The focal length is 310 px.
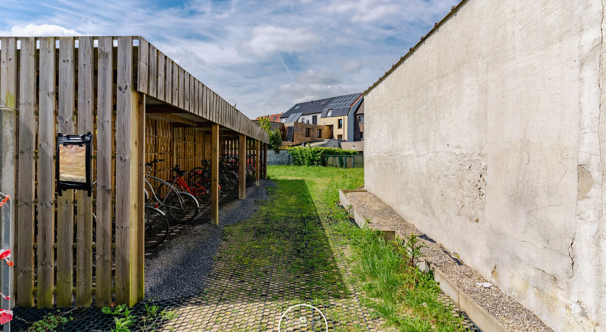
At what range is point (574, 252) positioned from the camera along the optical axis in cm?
204

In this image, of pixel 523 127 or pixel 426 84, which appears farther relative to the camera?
pixel 426 84

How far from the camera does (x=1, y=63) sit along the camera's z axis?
8.55ft

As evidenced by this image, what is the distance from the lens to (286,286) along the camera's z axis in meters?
3.22

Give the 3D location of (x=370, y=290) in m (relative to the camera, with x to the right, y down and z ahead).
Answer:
(0.67, 1.23, 3.09)

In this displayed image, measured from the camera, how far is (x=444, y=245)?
4.06 m

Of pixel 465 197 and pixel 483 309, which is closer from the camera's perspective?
pixel 483 309

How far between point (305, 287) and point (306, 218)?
324 cm

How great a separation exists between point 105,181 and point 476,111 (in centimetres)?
357

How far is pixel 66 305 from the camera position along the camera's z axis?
105 inches

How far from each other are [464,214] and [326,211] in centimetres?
383

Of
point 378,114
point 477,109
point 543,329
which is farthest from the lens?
point 378,114

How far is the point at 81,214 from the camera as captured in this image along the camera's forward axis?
8.71ft

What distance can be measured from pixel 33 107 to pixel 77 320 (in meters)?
1.78

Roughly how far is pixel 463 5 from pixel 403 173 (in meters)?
2.97

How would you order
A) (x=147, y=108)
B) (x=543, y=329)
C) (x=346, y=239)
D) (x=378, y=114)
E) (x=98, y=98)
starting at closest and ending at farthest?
1. (x=543, y=329)
2. (x=98, y=98)
3. (x=147, y=108)
4. (x=346, y=239)
5. (x=378, y=114)

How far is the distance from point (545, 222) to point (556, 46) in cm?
126

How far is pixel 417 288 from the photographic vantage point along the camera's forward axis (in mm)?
3039

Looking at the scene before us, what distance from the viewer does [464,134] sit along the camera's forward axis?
349 cm

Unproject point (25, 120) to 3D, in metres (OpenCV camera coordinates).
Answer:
(-2.31, -0.38, 2.60)

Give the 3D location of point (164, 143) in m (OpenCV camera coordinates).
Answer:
(-3.06, -0.50, 6.91)

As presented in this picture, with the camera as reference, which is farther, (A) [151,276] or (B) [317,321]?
(A) [151,276]

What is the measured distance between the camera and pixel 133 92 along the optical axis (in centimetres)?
271
